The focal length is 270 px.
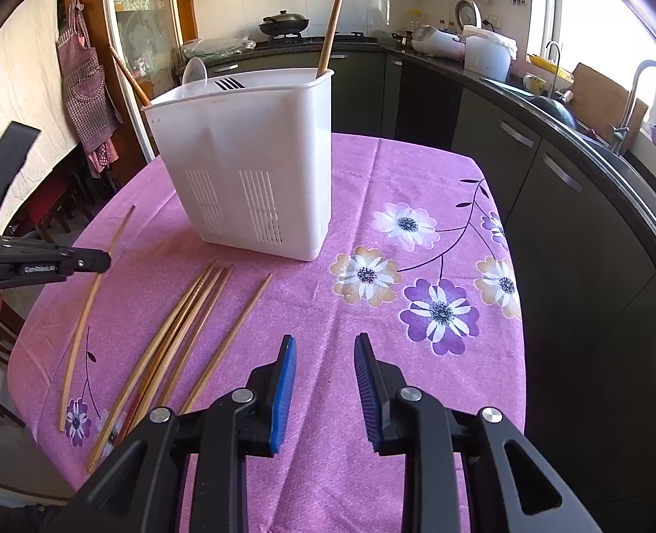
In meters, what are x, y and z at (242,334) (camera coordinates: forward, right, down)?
(0.203, -0.067, 0.053)

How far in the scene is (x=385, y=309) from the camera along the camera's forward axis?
0.709 ft

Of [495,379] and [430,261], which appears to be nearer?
[495,379]

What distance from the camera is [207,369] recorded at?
181mm

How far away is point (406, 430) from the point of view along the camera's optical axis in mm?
65

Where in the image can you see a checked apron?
[88, 97]

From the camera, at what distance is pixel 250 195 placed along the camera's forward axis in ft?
0.647

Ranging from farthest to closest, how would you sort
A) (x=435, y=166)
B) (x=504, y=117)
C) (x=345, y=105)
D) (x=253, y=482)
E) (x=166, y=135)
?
(x=345, y=105) > (x=504, y=117) > (x=435, y=166) > (x=166, y=135) > (x=253, y=482)

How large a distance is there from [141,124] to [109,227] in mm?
1013

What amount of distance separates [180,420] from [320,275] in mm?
182

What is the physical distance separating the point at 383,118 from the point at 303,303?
177.4 centimetres

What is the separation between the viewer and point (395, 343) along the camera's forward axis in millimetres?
197

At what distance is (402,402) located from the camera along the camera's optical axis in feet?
0.237

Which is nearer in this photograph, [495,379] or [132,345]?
[495,379]

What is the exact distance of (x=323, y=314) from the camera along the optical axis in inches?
8.44

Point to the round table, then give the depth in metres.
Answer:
[413,186], 0.327 metres

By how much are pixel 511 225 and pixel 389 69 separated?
4.114 feet

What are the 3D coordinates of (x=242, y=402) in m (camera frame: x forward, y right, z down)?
(0.072, -0.026, 0.041)

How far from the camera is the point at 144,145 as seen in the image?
98.5cm
